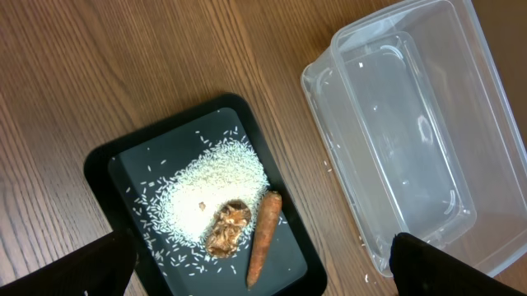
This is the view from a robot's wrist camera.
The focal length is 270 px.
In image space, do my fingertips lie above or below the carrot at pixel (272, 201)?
below
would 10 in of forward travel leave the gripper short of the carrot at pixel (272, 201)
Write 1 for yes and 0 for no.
0
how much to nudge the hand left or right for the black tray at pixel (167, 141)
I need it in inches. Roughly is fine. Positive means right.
-5
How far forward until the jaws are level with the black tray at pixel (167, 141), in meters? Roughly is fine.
0.22
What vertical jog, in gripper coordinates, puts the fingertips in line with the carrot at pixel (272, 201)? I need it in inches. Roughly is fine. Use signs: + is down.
5
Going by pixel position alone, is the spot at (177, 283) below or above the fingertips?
below
